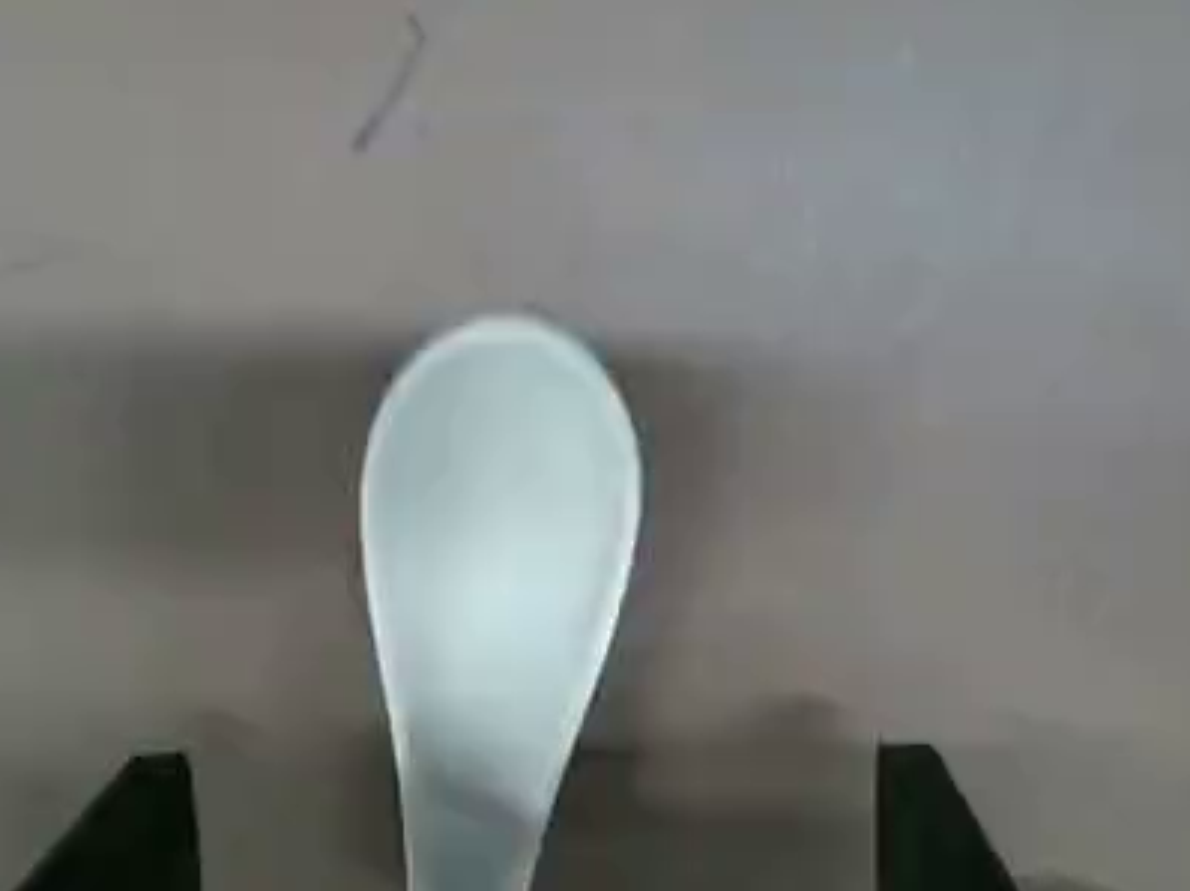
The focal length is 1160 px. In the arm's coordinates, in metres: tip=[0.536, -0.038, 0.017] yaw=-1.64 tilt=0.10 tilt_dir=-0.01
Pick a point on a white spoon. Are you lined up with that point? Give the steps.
White spoon: at (503, 452)
Where the gripper would land: (547, 760)
Offset right in the image ≈ -0.004 m
Offset up in the image ≈ 0.043 m
Image right, in the arm's axes = (cos(yaw), sin(yaw)) = (cos(-1.64), sin(-1.64)) = (-0.069, -0.998)
Image up, in the arm's axes = (-sin(yaw), cos(yaw)) = (0.998, -0.069)
Move = offset right × image right + offset up × image up = -0.004 × (-0.069, -0.998) + 0.043 × (0.998, -0.069) = (0.043, 0.001) m
New position = tip + move = (0.536, -0.038) + (0.043, 0.001) = (0.579, -0.037) m
Distance to move = √(0.043² + 0.001²) = 0.043 m
Lined up (within 0.02 m)? 0.043 ≥ 0.02, so no
